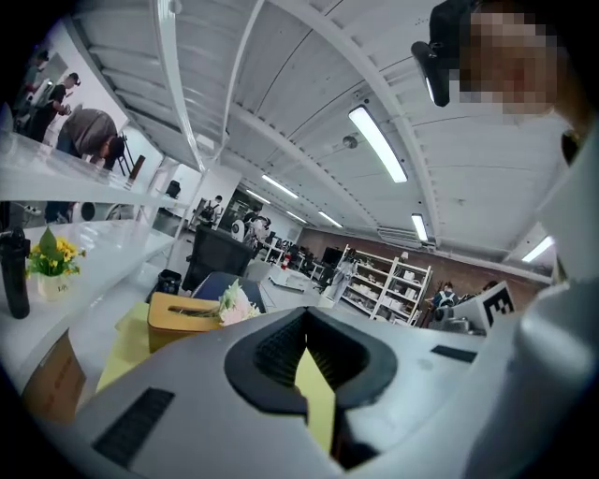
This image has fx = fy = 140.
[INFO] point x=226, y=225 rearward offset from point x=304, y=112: 3.16 metres.
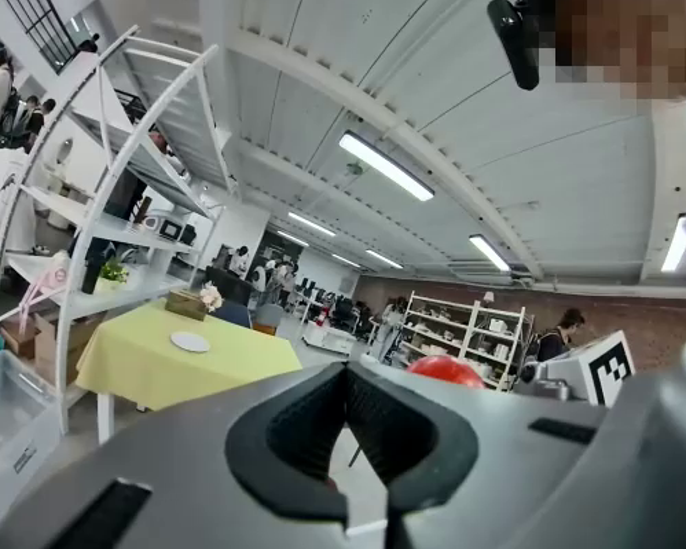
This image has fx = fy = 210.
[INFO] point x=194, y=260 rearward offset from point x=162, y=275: 3.50 metres.
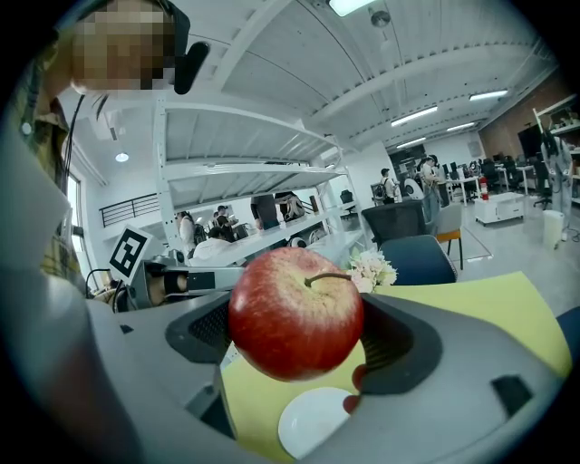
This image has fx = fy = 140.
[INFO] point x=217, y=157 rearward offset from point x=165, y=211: 0.74 metres.
